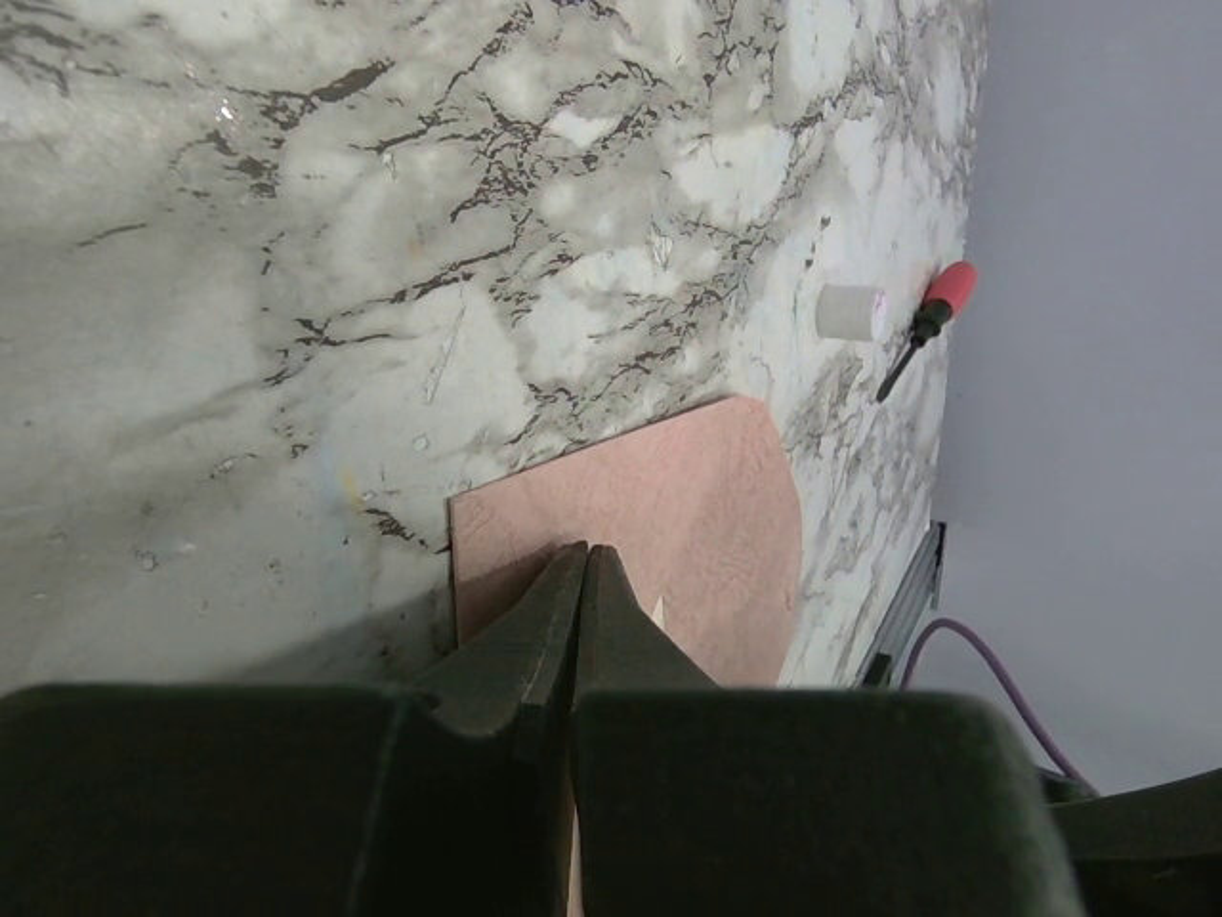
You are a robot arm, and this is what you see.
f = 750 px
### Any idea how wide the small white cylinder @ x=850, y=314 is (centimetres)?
2.4 cm.

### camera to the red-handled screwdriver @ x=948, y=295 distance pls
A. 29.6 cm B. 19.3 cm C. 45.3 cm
C

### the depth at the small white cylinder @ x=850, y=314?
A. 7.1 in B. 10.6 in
B

